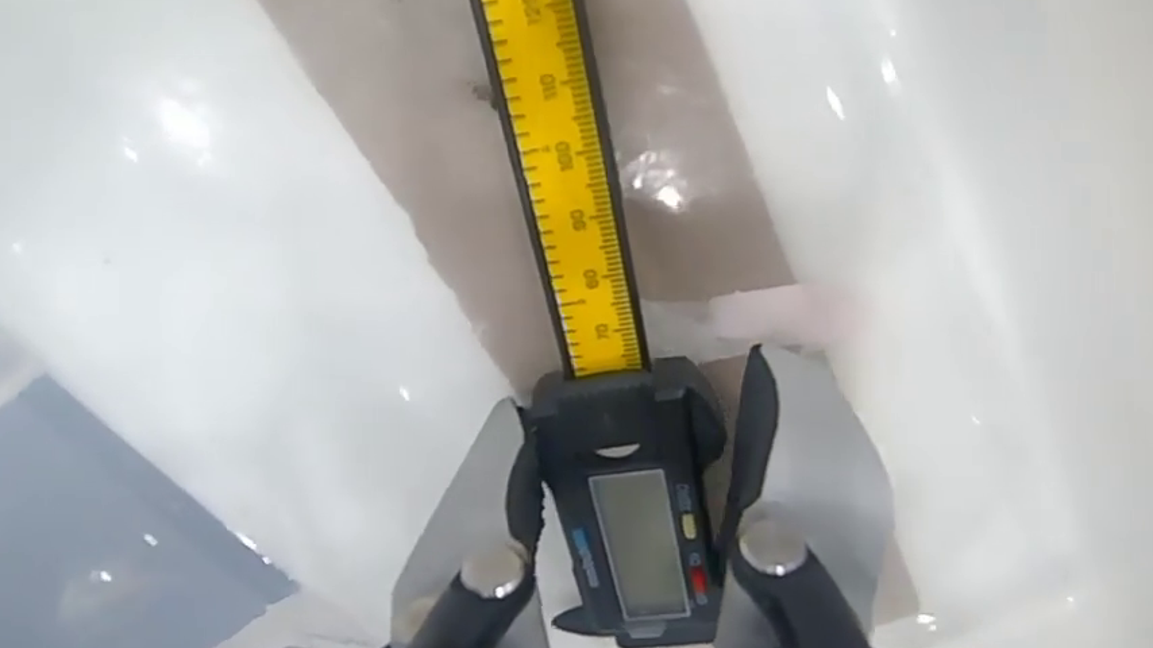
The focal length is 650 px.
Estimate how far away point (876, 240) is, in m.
0.116
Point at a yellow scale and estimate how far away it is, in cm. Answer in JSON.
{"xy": [536, 42], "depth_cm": 9.2}
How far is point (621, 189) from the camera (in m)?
0.105
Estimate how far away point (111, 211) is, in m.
0.111
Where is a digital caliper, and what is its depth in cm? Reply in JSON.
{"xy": [639, 543], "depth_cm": 12.8}
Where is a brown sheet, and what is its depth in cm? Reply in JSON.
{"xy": [316, 3], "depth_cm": 9.6}
